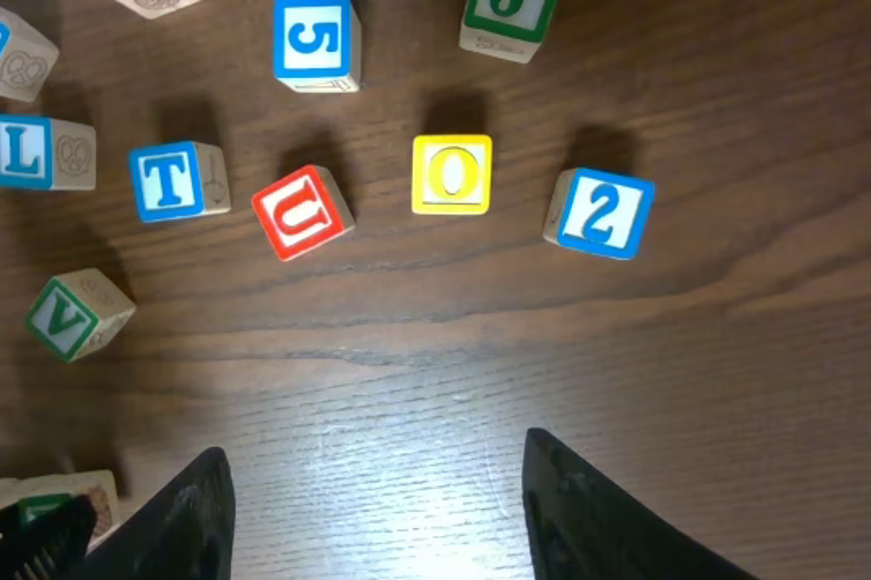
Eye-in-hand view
Query: Which way must you shift to be aligned with the yellow block located at column 452, row 156: left or right? Format: JSON
Result: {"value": "right"}
Query: Horizontal and vertical move so the jaws point at the red-lettered cube located at column 299, row 205? I need it in mm. Format: JSON Use signs: + is left and up.
Result: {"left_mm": 26, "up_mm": 14}
Query: How much does the wrist need to advance for the fingertips to be even with the yellow block located at column 452, row 156? I need it in mm. Format: JSON
Result: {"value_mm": 132}
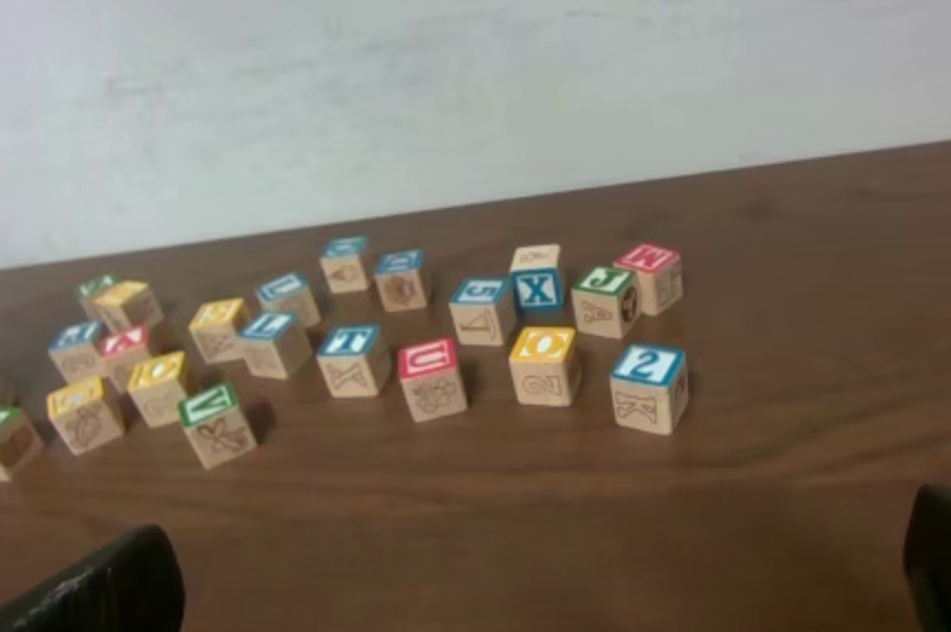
Query: Which way must you shift to be aligned with the yellow-faced cube located at column 87, row 414: left or right? Format: JSON
Result: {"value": "left"}
Query: How much does the wrist need to advance for the fingertips to be even with the small green-lettered wooden cube located at column 213, row 423? I need it in mm. Format: JSON
Result: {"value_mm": 245}
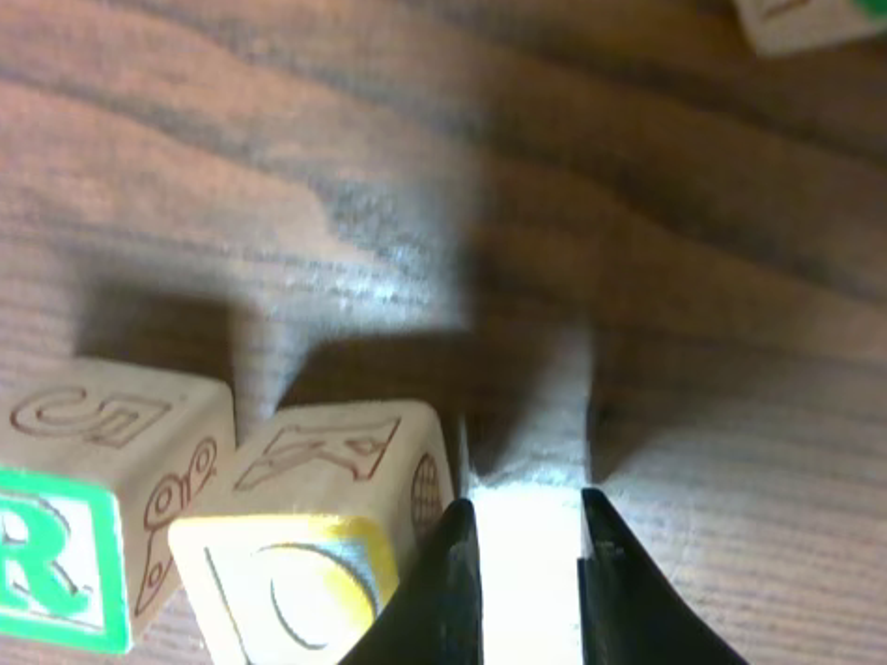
Query: Which way must you shift to be aligned with the cube located at column 295, row 542: left or right? Format: JSON
Result: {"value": "left"}
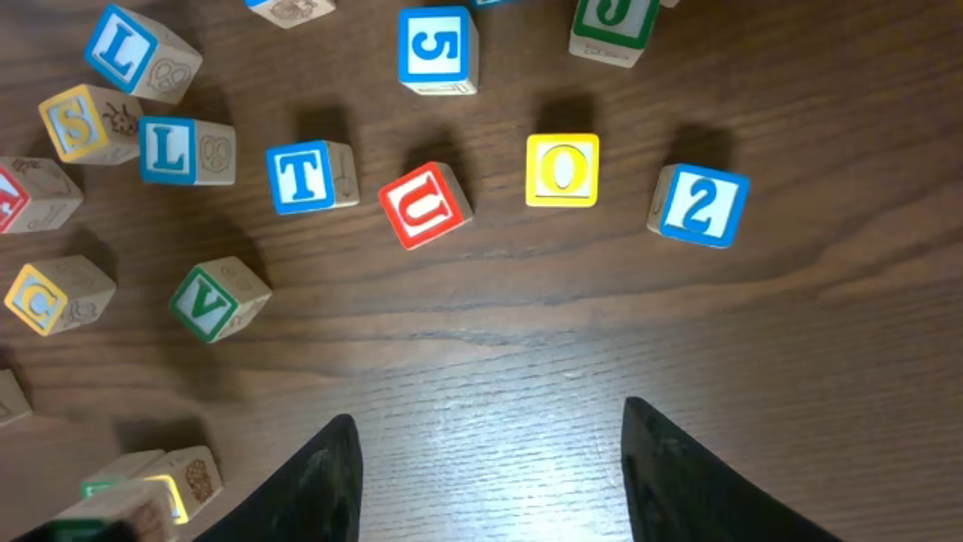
Query: Which way must you shift to be aligned with the cube located at column 700, row 193: left or right? Format: JSON
Result: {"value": "right"}
